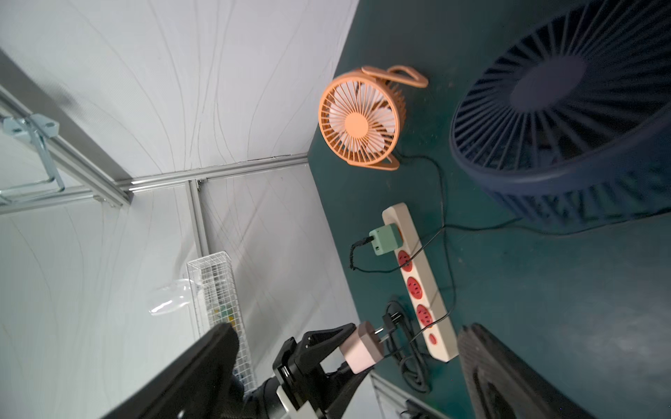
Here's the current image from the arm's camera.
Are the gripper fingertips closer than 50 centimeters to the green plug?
yes

